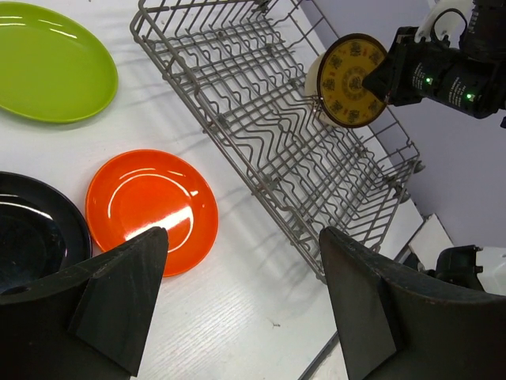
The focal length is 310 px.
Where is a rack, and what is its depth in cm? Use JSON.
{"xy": [234, 57], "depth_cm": 54.1}
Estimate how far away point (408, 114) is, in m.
0.765
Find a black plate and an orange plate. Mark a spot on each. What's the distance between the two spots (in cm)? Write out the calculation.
Black plate: at (44, 233), depth ≈ 28.4 cm
Orange plate: at (143, 190), depth ≈ 35.8 cm
Difference in the image plane ≈ 7.8 cm
Depth difference = 35.8 - 28.4 = 7.4 cm
Distance = √(difference in the image plane² + depth difference²) = √(7.8² + 7.4²) = 10.8 cm
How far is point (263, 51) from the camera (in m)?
0.609
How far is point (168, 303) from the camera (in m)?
0.334
